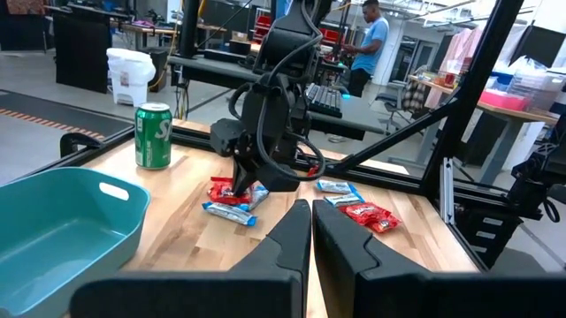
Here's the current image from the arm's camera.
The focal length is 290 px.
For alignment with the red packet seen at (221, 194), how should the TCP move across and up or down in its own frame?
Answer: 12.4 centimeters left, then 17.2 centimeters down
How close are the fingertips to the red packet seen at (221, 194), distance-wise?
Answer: roughly 41.7 centimeters
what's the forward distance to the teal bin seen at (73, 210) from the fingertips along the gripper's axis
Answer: roughly 24.0 centimeters
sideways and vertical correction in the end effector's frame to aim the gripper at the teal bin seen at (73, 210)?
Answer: 29.7 centimeters left, then 13.8 centimeters down
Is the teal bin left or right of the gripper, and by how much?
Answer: 29.7 centimeters left
